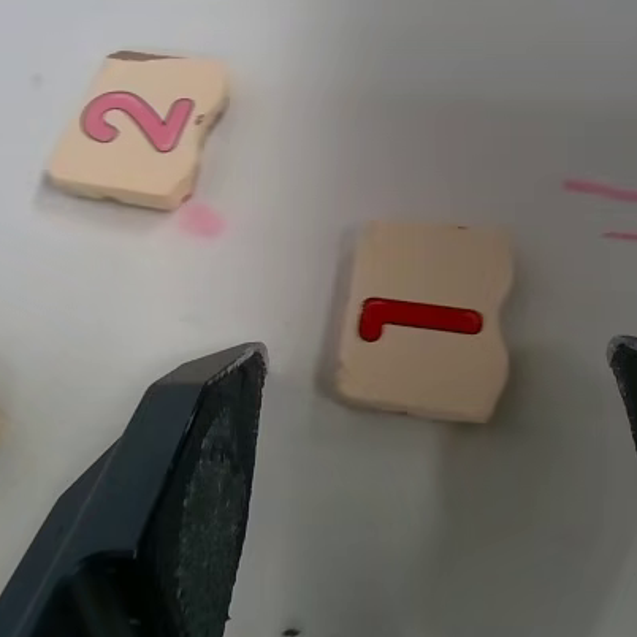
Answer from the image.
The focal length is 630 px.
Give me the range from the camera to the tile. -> Roughly 0.108 m
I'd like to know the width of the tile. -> Roughly 0.027 m
